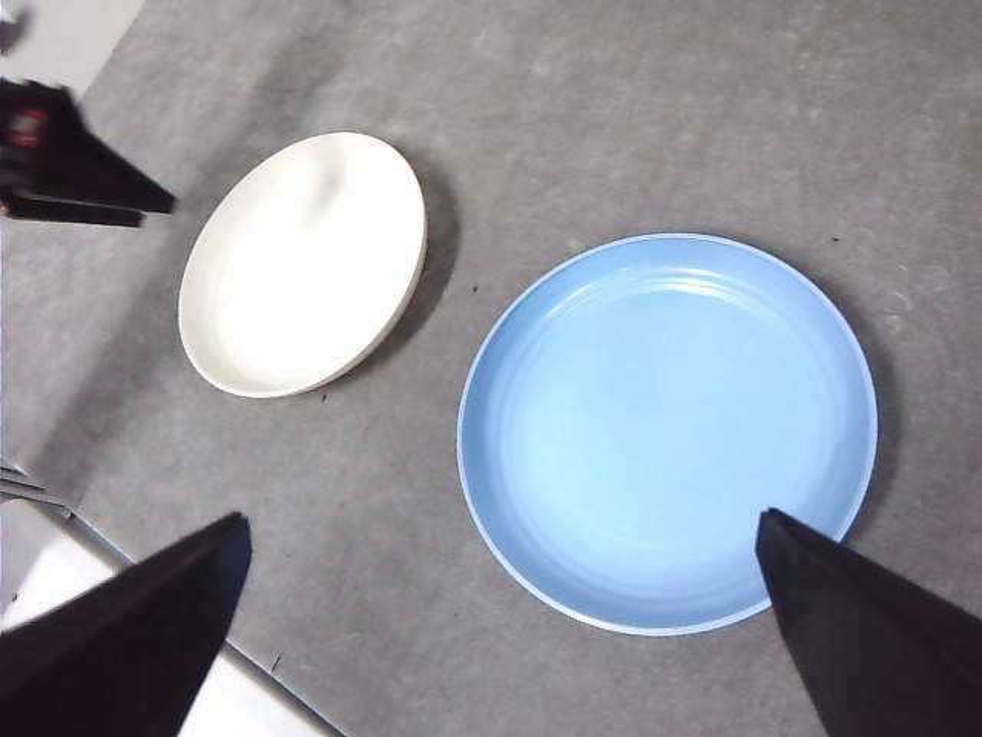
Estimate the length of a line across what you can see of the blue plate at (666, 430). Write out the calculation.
Physical size ≈ 19.8 cm
Edge pixels: (509, 572), (822, 290)
Apparent size = √((822 - 509)² + (572 - 290)²) = 421 px
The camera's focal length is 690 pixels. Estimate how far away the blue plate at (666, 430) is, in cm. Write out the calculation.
Distance from the camera = focal length · physical size / apparent size = 690 · 19.8 / 421 = 32.5 cm
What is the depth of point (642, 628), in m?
0.300
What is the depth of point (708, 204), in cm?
39.2
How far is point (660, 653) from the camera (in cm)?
31.9
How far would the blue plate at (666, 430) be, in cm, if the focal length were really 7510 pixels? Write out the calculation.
Distance from the camera = focal length · physical size / apparent size = 7510 · 19.8 / 421 = 353.2 cm
